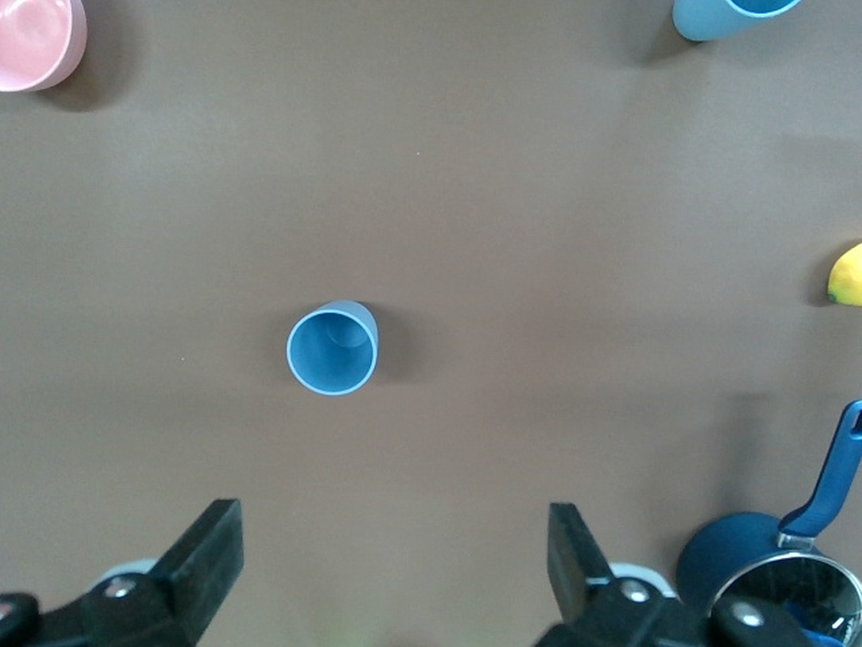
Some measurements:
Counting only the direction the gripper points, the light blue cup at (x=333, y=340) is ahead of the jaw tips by forty centimetres.
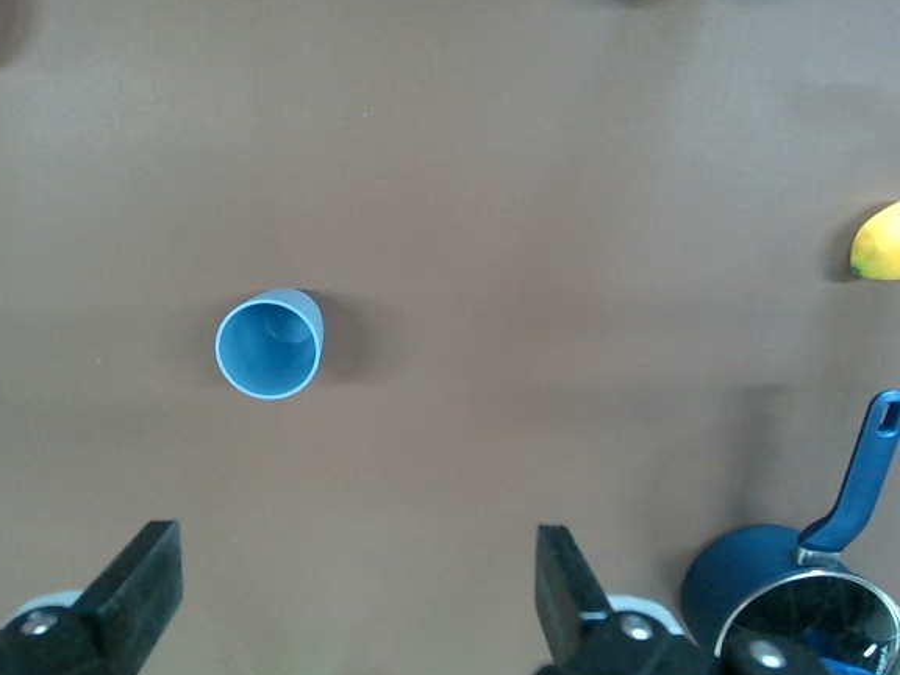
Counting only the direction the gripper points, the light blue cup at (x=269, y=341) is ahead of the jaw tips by thirty-nine centimetres.
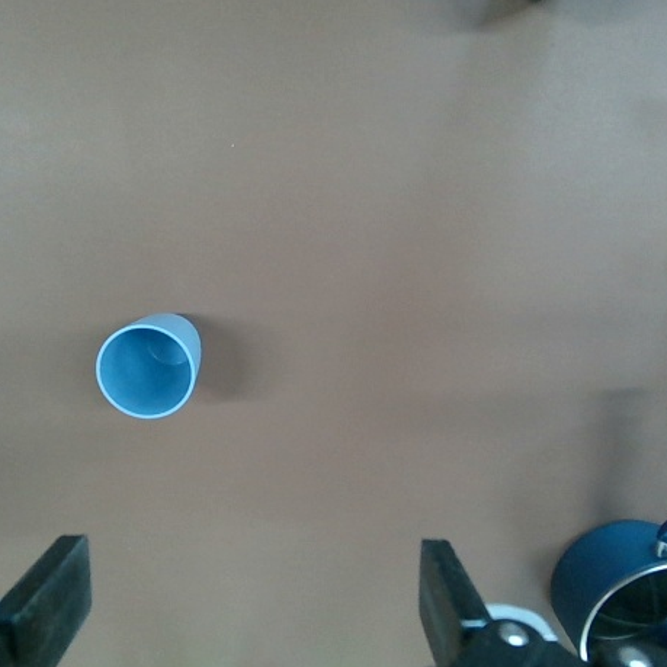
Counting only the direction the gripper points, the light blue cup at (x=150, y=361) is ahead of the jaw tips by thirty-eight centimetres.
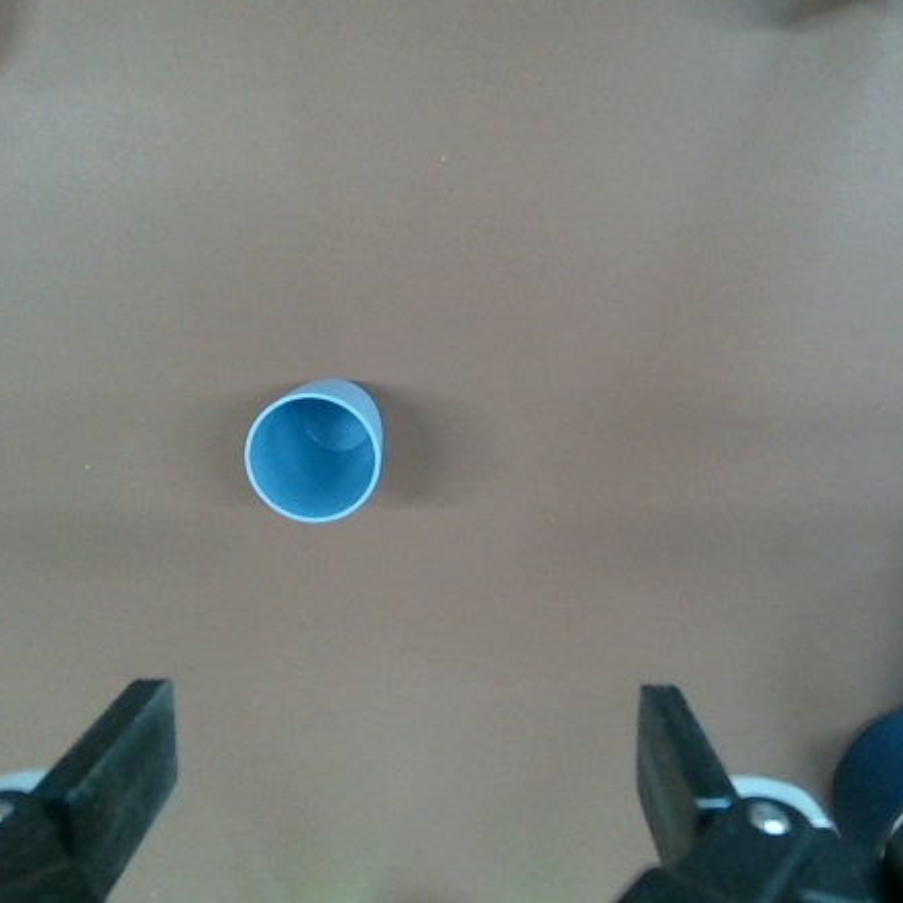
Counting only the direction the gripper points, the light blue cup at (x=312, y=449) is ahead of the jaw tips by thirty-nine centimetres.
